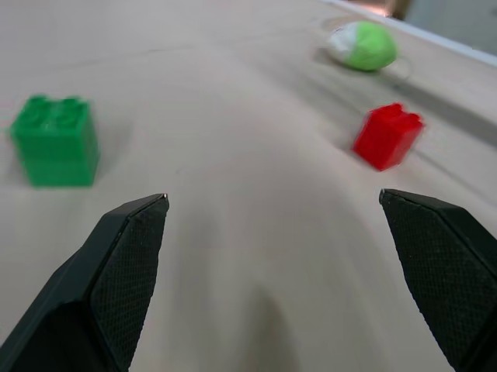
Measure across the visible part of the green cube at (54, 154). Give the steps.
Actual size ≈ 4.7 cm
Endpoints: (54, 100), (54, 186)
Size in the image = 186 − 100 = 86 px
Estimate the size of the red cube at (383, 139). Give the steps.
Actual size ≈ 4.5 cm
Endpoints: (369, 162), (403, 110)
Size in the image = √((403 − 369)² + (162 − 110)²) = 62 px
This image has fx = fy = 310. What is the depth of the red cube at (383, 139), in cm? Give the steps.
Distance from the camera = focal length × actual size / size in the image = 310 × 4.5 / 62 = 22.5 cm
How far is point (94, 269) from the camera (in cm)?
6.0
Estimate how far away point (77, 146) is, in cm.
15.5
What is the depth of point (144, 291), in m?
0.08
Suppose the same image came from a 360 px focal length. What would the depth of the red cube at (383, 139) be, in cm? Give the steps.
Distance from the camera = focal length × actual size / size in the image = 360 × 4.5 / 62 = 26.1 cm
